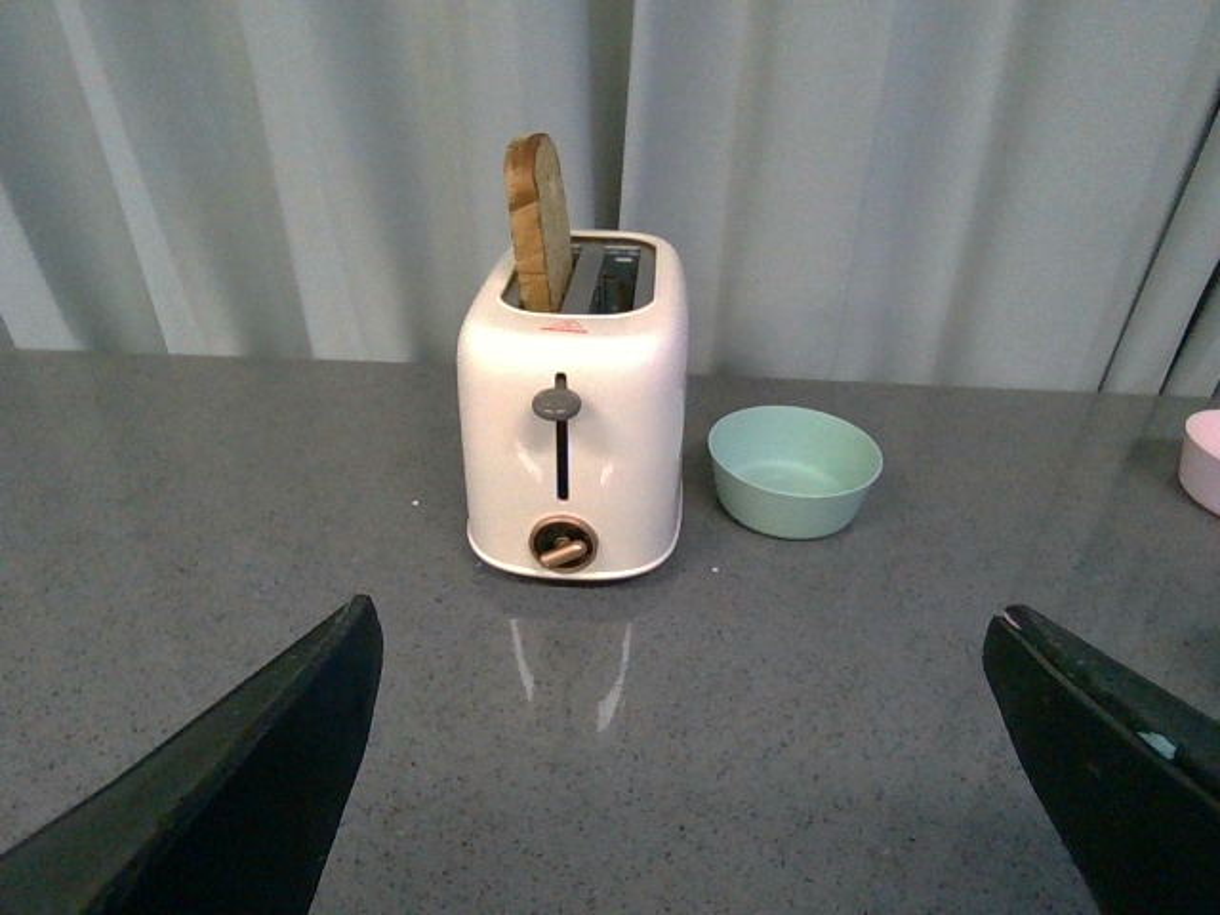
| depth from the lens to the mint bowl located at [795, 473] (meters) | 0.578 |
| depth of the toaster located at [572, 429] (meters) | 0.394 |
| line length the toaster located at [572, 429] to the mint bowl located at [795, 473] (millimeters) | 245 |
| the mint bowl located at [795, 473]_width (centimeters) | 11.3 |
